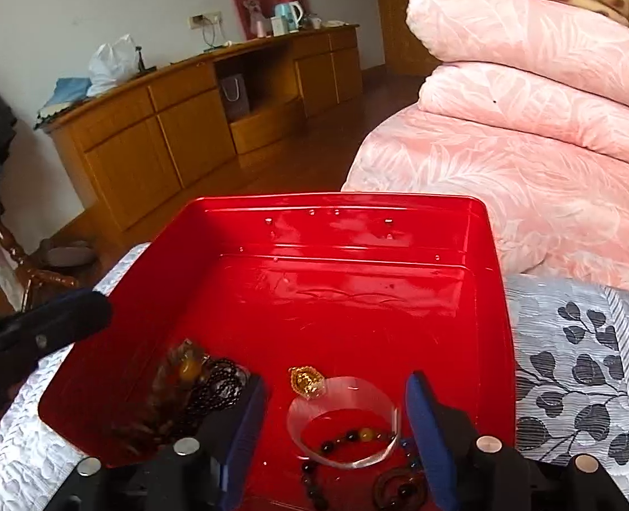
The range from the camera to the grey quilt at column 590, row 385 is 6 inches.
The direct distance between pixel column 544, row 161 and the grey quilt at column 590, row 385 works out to 20 inches.
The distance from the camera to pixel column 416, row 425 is 4 inches.
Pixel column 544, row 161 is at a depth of 21 inches.
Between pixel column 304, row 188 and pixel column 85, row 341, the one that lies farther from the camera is pixel column 304, row 188.
